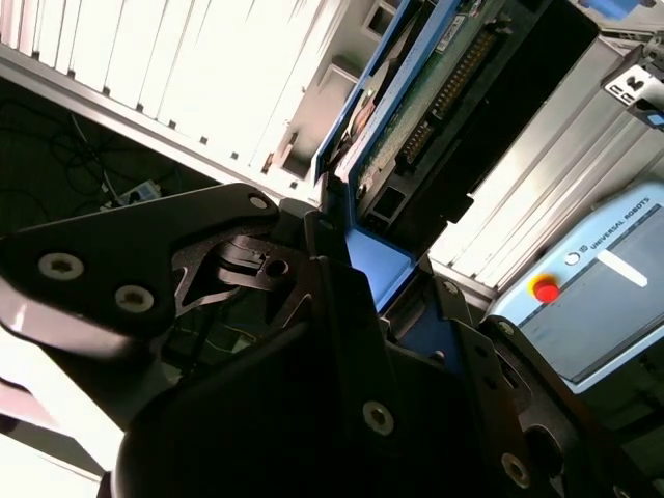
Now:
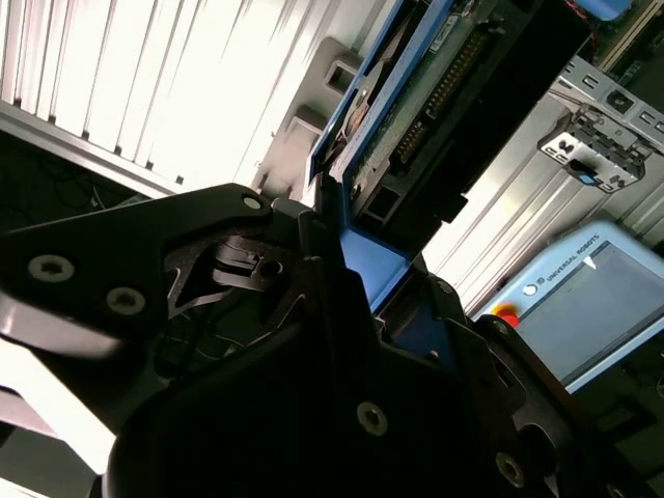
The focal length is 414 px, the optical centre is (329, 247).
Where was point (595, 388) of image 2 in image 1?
[612, 382]
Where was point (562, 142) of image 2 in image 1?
[631, 78]
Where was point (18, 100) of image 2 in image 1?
[36, 52]
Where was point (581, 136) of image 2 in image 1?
[653, 71]
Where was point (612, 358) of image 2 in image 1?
[656, 334]
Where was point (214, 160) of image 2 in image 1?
[240, 118]
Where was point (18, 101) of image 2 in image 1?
[36, 53]
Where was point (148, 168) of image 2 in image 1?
[171, 127]
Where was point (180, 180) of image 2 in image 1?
[204, 140]
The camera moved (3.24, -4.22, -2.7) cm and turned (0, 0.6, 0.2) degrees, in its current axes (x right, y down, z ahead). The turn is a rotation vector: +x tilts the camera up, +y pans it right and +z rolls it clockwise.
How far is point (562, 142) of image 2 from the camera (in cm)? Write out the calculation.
In image 1: (631, 78)
Lens distortion: small
Without the rotation = (631, 78) rotated by (0, -0.6, -0.2) degrees = (624, 78)
Shift in y = 78 - 142 = -64 px
Pixels from centre = 78 - 247 = -169 px
Depth = (focal length * move down - pixels from centre * move ahead) / shift = (414 * (-4.22) - (-169) * (-2.7)) / (-64) = (-1747.08 - 456.3) / (-64) = -2203.38 / (-64) = 34.4 cm
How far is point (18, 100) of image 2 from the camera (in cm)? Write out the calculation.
In image 1: (36, 52)
Lens distortion: small
Without the rotation = (36, 52) rotated by (0, -0.6, -0.2) degrees = (29, 52)
Shift in y = 52 - 100 = -48 px
Pixels from centre = 52 - 247 = -195 px
Depth = (focal length * move down - pixels from centre * move ahead) / shift = (414 * (-4.22) - (-195) * (-2.7)) / (-48) = (-1747.08 - 526.5) / (-48) = -2273.58 / (-48) = 47.4 cm
